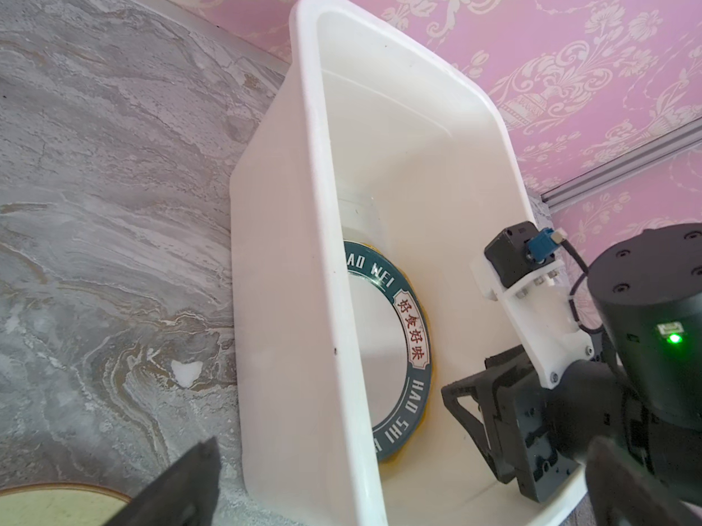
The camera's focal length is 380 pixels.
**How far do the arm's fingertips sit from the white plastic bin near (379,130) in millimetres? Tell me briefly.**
The fingertips are 320 mm from the white plastic bin.

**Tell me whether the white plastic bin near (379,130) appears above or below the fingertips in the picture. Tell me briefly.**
The white plastic bin near (379,130) appears above the fingertips in the picture.

